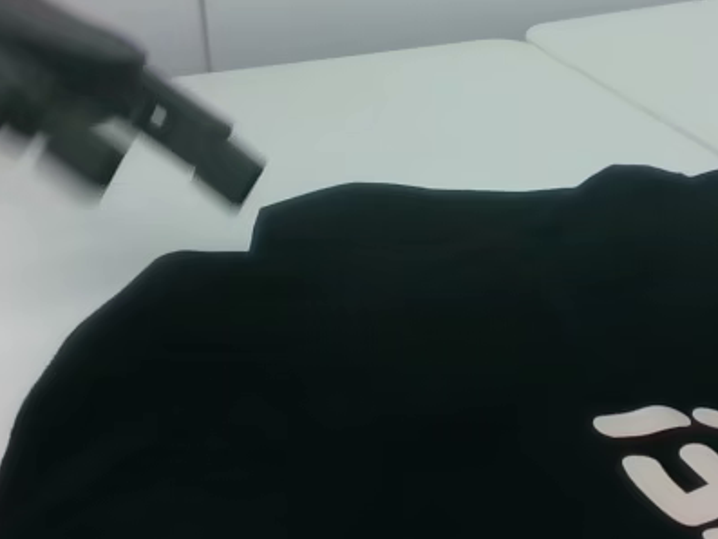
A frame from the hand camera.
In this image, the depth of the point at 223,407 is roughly 397 millimeters.
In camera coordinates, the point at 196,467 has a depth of 369 millimeters.
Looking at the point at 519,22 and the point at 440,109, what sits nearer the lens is the point at 440,109.
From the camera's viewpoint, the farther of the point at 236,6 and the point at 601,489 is the point at 236,6.
